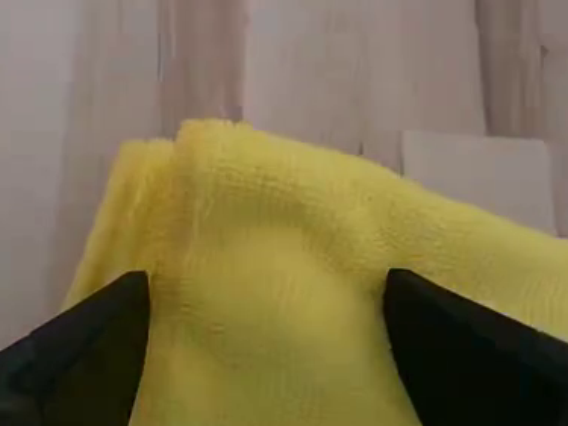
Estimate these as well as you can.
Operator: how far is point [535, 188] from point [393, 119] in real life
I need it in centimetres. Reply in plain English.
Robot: The distance separating point [393, 119] and point [535, 188] is roughly 4.4 cm.
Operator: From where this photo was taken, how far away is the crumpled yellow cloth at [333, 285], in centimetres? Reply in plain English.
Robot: In this image, the depth of the crumpled yellow cloth at [333, 285] is roughly 11.4 cm.
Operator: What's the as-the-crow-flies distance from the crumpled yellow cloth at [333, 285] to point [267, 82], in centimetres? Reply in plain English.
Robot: A string stretched from the crumpled yellow cloth at [333, 285] to point [267, 82] would measure 5.6 cm.
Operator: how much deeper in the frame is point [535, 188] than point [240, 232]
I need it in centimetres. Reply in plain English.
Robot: From the viewpoint, point [535, 188] is farther than point [240, 232] by approximately 3.3 cm.
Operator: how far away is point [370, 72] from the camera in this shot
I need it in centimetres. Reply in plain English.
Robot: Relative to the camera, point [370, 72] sits at a depth of 13.9 cm.
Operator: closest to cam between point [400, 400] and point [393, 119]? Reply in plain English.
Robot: Of point [400, 400] and point [393, 119], the one in front from the camera's view is point [400, 400].
